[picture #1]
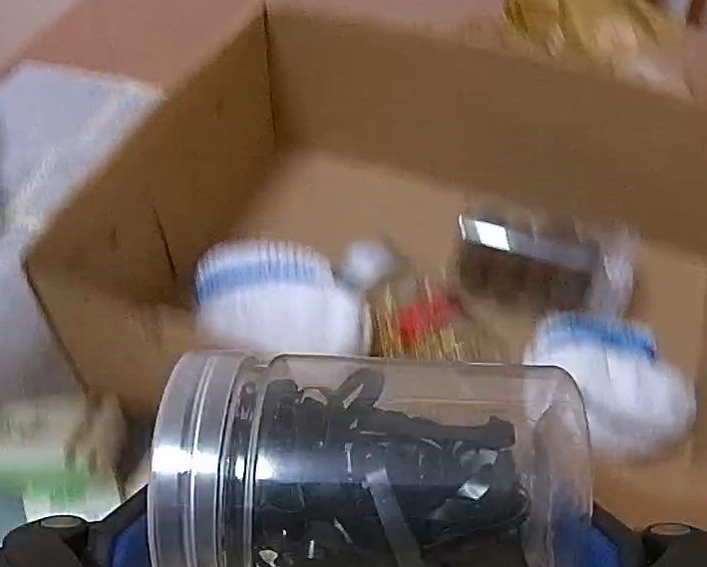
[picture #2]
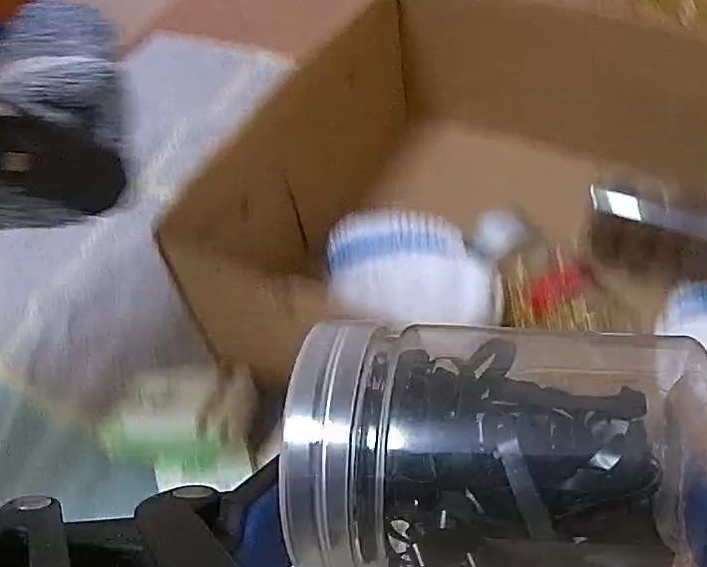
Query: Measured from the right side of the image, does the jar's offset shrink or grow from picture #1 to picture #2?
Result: Shrink.
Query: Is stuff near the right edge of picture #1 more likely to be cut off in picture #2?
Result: Yes.
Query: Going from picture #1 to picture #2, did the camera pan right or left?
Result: Left.
